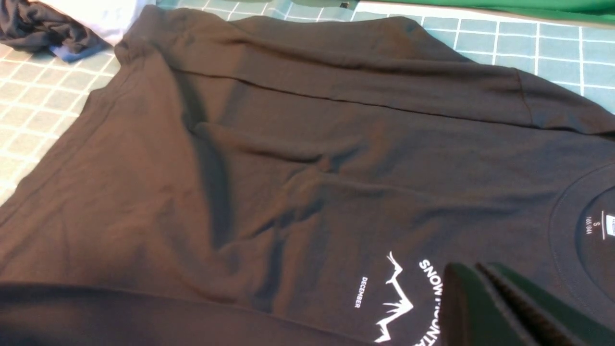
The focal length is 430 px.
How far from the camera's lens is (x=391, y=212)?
43.2 centimetres

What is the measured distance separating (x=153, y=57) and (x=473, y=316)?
0.608 meters

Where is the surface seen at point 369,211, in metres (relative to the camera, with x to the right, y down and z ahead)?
(0.054, 0.031, 0.436)

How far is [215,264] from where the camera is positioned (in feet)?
1.381

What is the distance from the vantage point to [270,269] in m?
0.412

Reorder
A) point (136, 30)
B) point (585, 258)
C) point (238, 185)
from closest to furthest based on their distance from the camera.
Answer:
point (585, 258) < point (238, 185) < point (136, 30)

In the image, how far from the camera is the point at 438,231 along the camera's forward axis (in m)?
0.414

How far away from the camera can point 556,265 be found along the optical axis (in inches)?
15.04

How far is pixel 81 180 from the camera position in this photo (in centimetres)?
50.7

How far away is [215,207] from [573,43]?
1.561 feet

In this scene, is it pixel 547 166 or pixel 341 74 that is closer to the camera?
pixel 547 166

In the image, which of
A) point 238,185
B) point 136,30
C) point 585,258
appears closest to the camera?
point 585,258

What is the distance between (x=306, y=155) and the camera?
48.1 cm

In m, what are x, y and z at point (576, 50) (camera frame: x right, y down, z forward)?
(0.318, -0.160, 0.534)

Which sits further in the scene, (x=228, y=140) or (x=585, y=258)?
(x=228, y=140)

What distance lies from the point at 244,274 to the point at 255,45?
0.331 m

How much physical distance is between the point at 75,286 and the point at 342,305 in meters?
0.260

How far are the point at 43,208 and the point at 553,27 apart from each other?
655 mm

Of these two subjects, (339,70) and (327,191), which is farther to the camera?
(339,70)

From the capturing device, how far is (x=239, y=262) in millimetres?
420

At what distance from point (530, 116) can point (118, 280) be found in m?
0.459

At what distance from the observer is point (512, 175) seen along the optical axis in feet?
1.444

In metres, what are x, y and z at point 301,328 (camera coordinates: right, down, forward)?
(-0.013, 0.129, 0.379)
